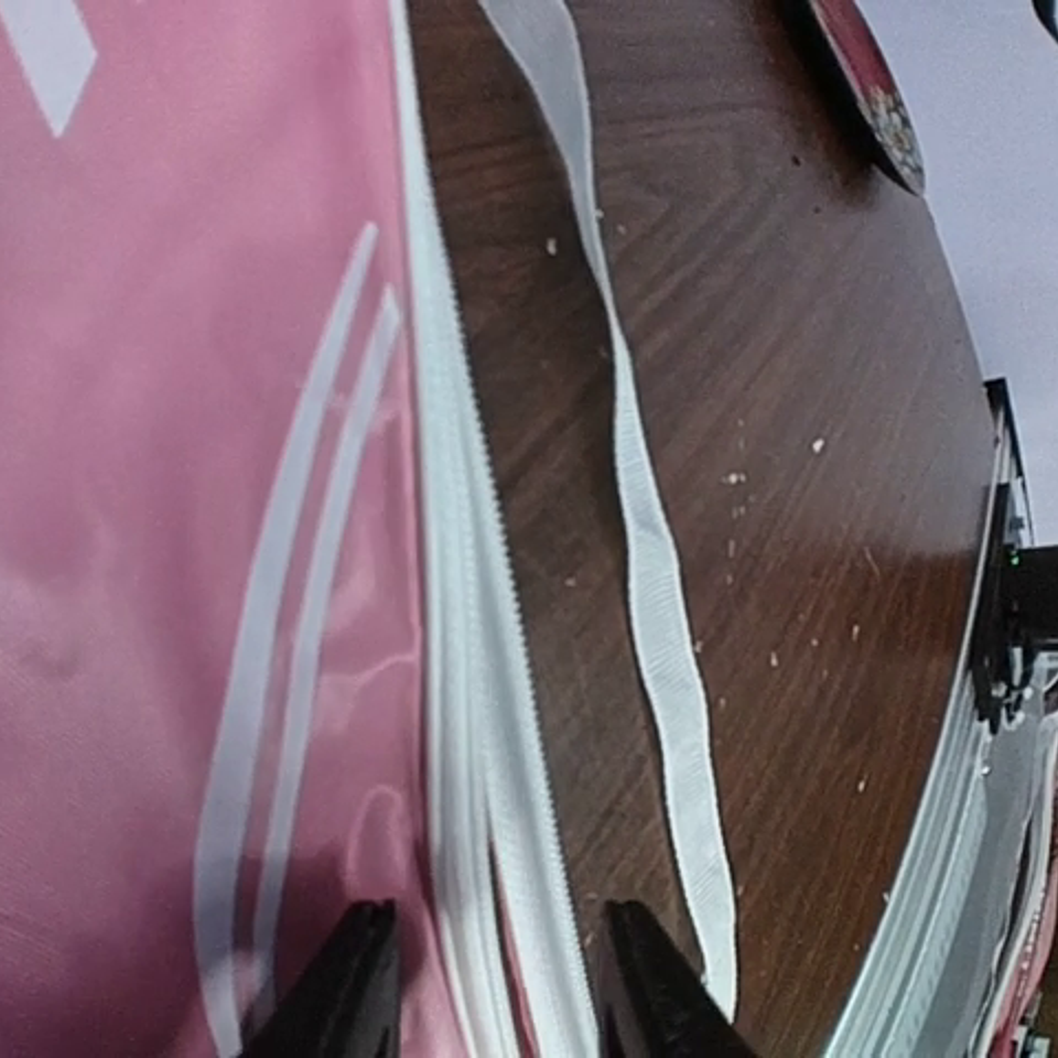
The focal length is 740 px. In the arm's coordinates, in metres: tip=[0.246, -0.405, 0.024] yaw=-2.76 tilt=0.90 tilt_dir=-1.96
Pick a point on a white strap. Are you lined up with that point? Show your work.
White strap: pixel (538, 27)
Spot straight below the gripper: (428, 907)
Gap right in the picture: about 0.021 m
Gap up in the picture: about 0.184 m
Picture right, in the arm's axes = (cos(yaw), sin(yaw)) = (cos(-2.76), sin(-2.76)) = (-0.928, -0.372)
Picture up, in the arm's axes = (-sin(yaw), cos(yaw)) = (0.372, -0.928)
Move = gap right * picture right + gap up * picture up = 0.021 * (-0.928, -0.372) + 0.184 * (0.372, -0.928) = (0.049, -0.179) m
Goal = tip + move = (0.246, -0.405) + (0.049, -0.179) = (0.295, -0.584) m
Length of the move = sqrt(0.049^2 + (-0.179)^2) = 0.186 m
Lined up (within 0.02 m)? 0.186 >= 0.02, so no
